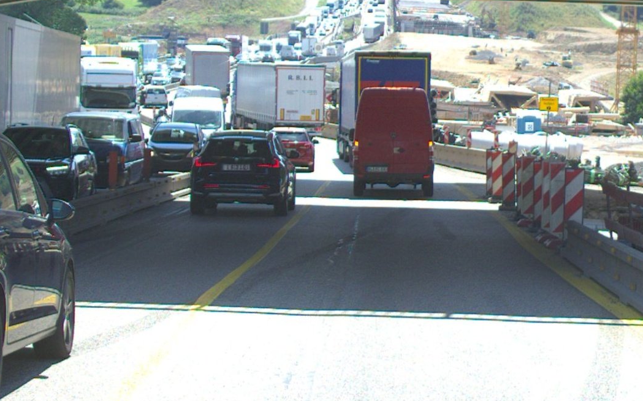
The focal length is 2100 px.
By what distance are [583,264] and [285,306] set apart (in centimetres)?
777

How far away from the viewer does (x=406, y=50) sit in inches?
2768

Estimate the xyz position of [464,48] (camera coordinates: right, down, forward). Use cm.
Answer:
(481, -508, 7024)

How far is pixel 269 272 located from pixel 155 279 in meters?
1.82

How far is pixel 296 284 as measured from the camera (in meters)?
22.5

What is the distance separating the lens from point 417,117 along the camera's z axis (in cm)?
4957

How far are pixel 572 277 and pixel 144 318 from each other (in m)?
7.59

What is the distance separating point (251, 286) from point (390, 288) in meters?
1.47

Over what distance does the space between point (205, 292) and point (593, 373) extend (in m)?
7.57

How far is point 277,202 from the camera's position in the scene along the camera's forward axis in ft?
129

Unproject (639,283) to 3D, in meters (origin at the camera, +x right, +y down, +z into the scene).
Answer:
(3.28, 0.85, 21.62)

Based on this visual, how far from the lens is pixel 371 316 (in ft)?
61.0

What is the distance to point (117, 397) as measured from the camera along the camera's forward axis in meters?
12.7

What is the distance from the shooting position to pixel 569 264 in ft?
87.3

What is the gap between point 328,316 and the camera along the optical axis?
18588 mm

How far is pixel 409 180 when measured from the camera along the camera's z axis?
4989 cm

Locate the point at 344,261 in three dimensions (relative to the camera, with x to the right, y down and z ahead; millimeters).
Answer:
(289, 774, 26953)
